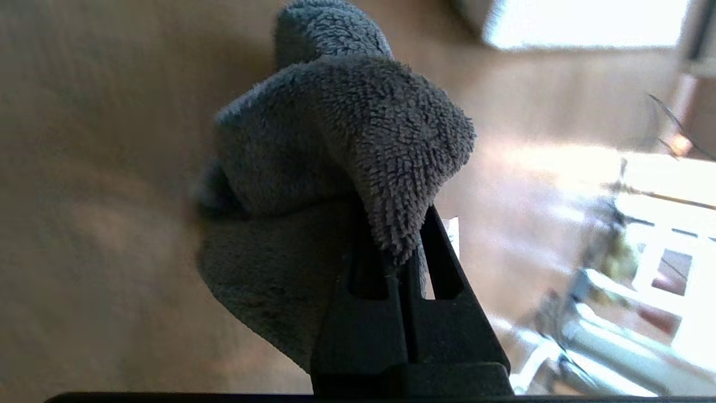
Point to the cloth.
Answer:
[335, 135]

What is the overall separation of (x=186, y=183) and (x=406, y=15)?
19.5 centimetres

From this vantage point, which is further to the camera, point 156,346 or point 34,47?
point 156,346

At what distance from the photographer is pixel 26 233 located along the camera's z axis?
144 millimetres

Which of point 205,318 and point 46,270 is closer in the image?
point 46,270

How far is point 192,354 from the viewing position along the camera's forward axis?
216mm

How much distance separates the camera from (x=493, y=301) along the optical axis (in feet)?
1.876

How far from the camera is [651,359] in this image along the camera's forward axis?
1086 mm

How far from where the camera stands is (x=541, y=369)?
0.915 m

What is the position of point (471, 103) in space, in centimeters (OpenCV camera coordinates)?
(11.3, -10.3, 36.2)

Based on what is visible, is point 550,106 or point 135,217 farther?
point 550,106

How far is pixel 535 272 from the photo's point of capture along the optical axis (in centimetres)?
70.1

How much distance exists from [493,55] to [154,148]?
0.328 m

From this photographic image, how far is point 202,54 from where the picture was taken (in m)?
0.181

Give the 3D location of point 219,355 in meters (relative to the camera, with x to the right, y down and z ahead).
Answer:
(-0.088, 0.095, 0.231)

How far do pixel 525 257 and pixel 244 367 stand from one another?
533 mm

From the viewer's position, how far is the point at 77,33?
146 millimetres

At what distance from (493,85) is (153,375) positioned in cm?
38.7
